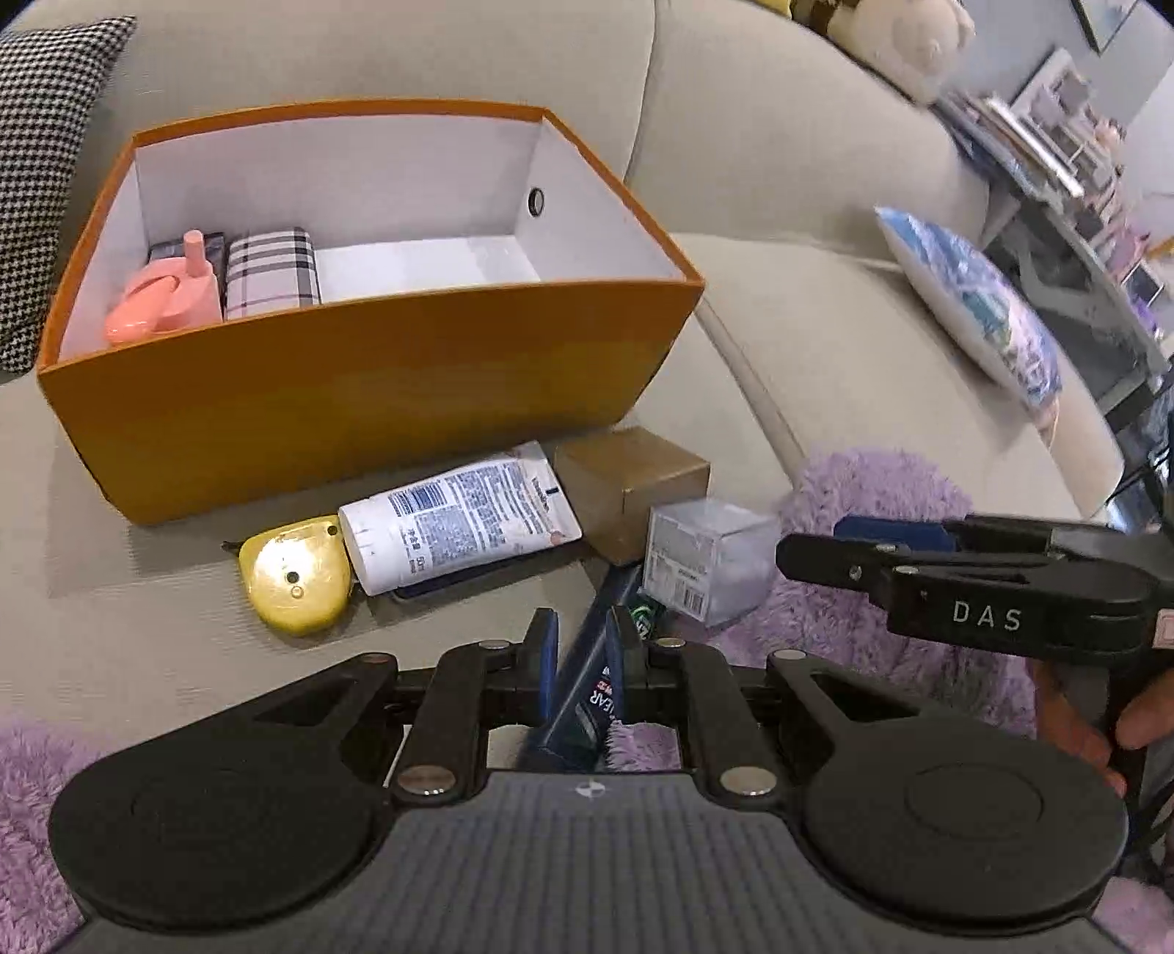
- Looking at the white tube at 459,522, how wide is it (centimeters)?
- 4.5 centimeters
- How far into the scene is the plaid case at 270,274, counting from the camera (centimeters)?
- 27.9 centimeters
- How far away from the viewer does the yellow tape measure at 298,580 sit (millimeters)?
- 215 millimeters
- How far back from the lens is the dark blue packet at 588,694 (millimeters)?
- 227 millimeters
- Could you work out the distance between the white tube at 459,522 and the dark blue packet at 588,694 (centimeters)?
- 9.4 centimeters
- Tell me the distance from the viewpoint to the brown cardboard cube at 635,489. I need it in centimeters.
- 25.0 centimeters
